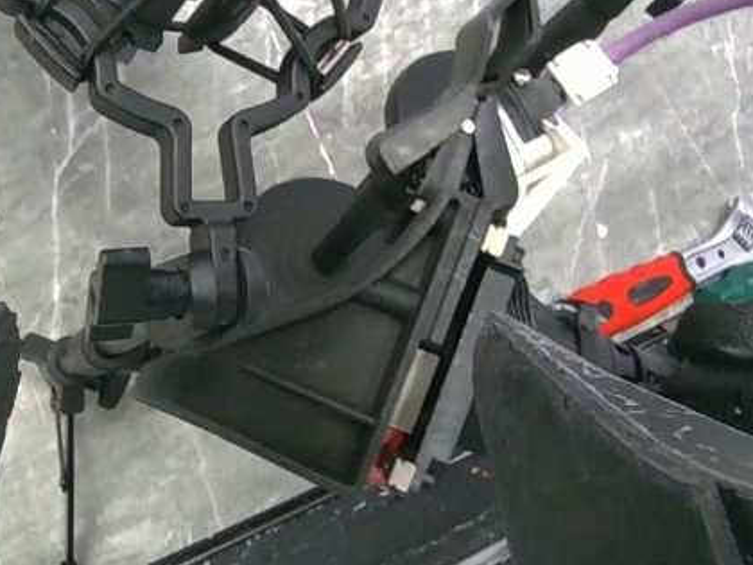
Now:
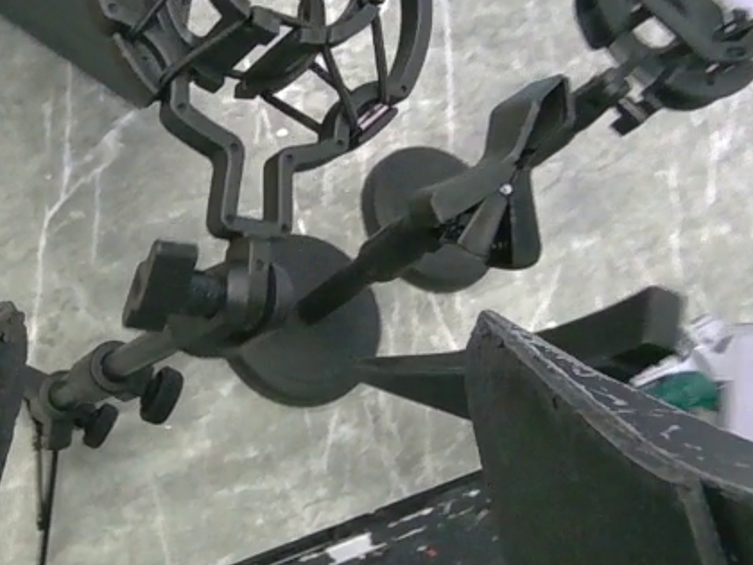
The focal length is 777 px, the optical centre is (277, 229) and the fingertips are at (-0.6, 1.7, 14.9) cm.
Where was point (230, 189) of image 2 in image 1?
[180, 173]
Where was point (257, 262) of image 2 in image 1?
[221, 252]
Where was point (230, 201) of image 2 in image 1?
[182, 187]
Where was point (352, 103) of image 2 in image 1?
[307, 47]
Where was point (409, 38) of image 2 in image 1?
out of view
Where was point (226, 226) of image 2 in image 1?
[182, 215]
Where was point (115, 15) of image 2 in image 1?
out of view
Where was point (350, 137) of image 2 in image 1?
[310, 86]
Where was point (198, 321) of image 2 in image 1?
[168, 323]
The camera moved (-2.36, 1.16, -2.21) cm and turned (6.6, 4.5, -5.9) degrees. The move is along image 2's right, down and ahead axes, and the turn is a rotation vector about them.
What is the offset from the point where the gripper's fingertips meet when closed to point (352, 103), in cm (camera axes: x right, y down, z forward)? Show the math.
In image 1: (307, 47)
Lens distortion: small
With the camera's turn undone = (307, 47) rotated by (-6.6, -4.5, 5.9) degrees = (260, 140)
Shift in x = 260 − 352 = -92 px
Pixels from centre = 260 − 277 = -17 px
Depth = (focal length × move right − pixels from centre × move ahead) / shift = (777 × (-2.36) − (-17) × (-2.21)) / (-92) = (-1833.72 − 37.57) / (-92) = -1871.29 / (-92) = 20.3 cm
Right of the camera = (x − centre x) × depth / focal length = (352 − 277) × 20.3 / 777 = 2.0 cm
Down from the camera = (y − centre y) × depth / focal length = (103 − 229) × 20.3 / 777 = -3.3 cm
Offset = (right, down, depth) − fingertips = (2.0, -3.3, 20.3) − (-0.6, 1.7, 14.9) = (2.6, -5.0, 5.4) cm
Is that point where the fingertips would close? no
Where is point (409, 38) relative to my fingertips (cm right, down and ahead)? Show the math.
In image 1: out of view, so can't triangulate
Depth ≈ 21.2 cm
Right of the camera = (x − centre x) × depth / focal length = (409 − 277) × 21.2 / 777 = 3.6 cm
Down from the camera = (y − centre y) × depth / focal length = (38 − 229) × 21.2 / 777 = -5.2 cm
Offset = (right, down, depth) − fingertips = (3.6, -5.2, 21.2) − (-0.6, 1.7, 14.9) = (4.2, -6.9, 6.3) cm
Is that point where the fingertips would close? no
